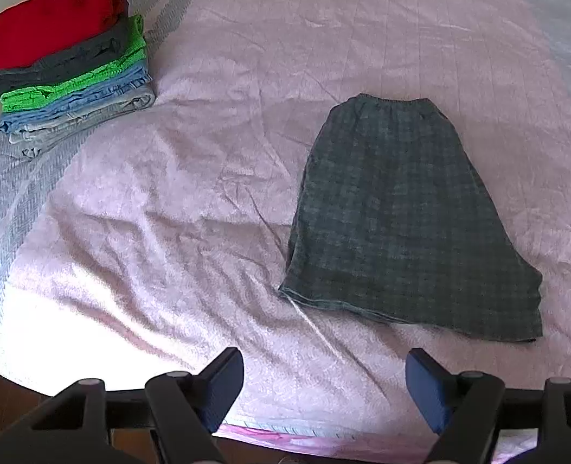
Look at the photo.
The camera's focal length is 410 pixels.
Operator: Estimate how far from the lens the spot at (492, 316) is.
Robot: Roughly 38.1cm.
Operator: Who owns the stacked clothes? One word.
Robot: Unknown
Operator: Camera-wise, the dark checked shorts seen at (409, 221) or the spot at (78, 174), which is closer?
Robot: the dark checked shorts seen at (409, 221)
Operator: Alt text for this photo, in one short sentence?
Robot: A dark checked garment lies spread out in front of a robot's two grippers, with a folded stack of clothes nearby.
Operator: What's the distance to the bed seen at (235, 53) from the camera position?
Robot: Close to 72.6cm.
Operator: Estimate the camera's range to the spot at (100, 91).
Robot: Estimated at 62.8cm.
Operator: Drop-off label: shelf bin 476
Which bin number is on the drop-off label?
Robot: The label says bin 476.
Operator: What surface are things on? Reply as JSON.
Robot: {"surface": "pale pink sheet"}
